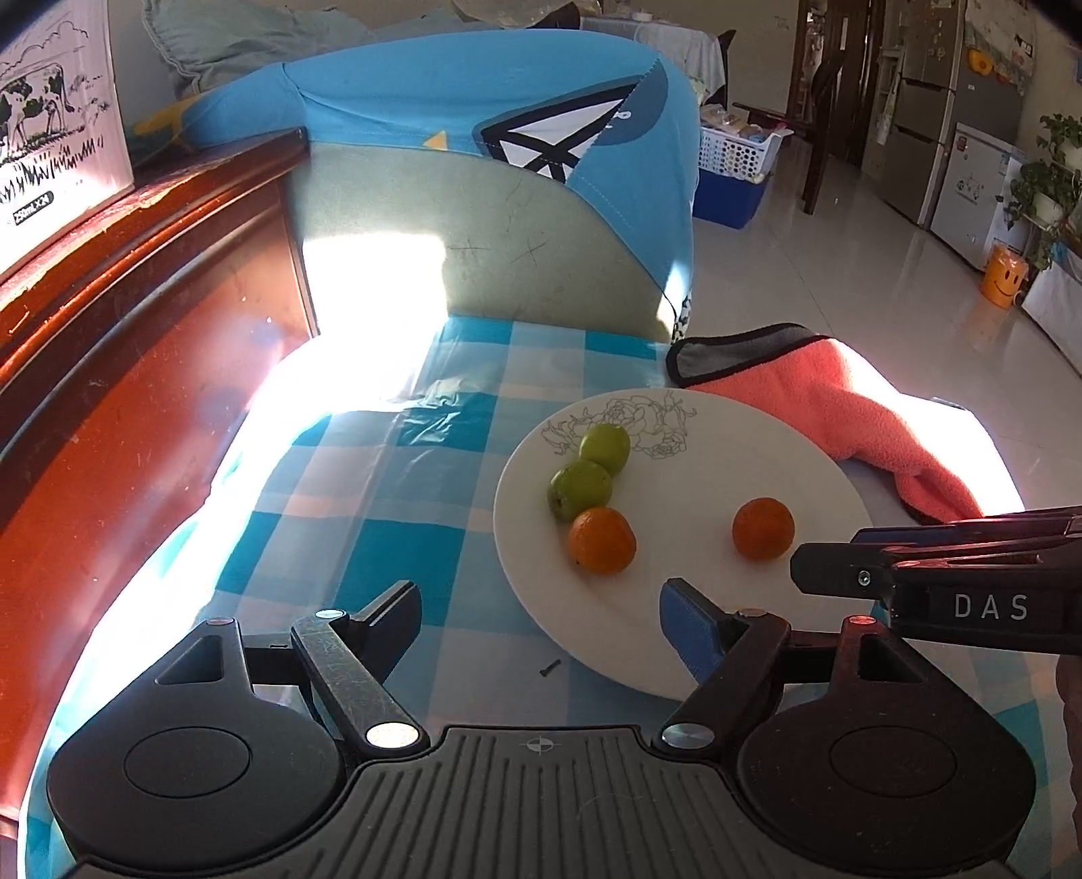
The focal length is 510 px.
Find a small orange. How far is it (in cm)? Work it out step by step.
Pixel: (602, 544)
Opposite edges: (577, 517), (626, 566)
Apparent size = sqrt((626 - 577)^2 + (566 - 517)^2) = 69 px
Physical size: about 3.2 cm
Distance from the camera = focal length * physical size / apparent size = 510 * 3.2 / 69 = 23.7 cm
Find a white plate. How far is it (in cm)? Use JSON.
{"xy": [704, 453], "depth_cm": 29.3}
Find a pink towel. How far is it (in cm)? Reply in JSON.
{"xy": [805, 379], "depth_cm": 32.9}
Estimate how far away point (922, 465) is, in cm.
24.7
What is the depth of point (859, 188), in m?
2.54
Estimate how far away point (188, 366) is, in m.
0.25
